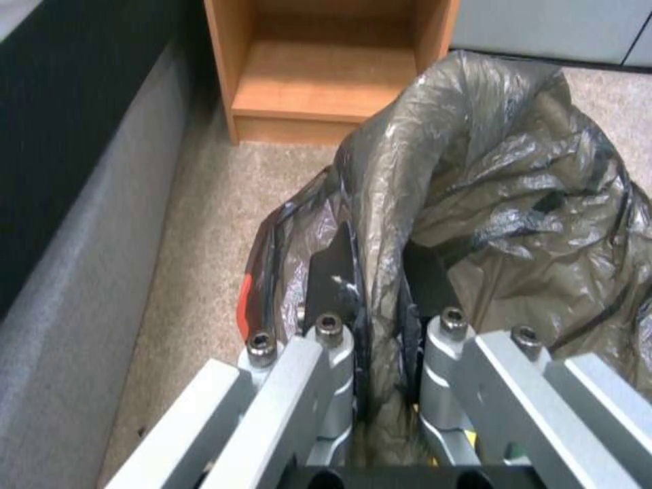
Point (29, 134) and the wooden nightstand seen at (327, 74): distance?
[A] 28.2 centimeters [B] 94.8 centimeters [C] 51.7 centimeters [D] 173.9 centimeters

[C] 51.7 centimeters

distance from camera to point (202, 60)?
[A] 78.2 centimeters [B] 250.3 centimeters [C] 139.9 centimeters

[A] 78.2 centimeters

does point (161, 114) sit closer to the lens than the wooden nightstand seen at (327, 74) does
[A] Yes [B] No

[A] Yes

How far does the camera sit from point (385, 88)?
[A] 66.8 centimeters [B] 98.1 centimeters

[A] 66.8 centimeters

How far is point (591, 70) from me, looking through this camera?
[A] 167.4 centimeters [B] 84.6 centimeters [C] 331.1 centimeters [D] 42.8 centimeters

[B] 84.6 centimeters

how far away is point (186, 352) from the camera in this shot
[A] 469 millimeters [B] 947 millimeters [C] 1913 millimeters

[A] 469 millimeters

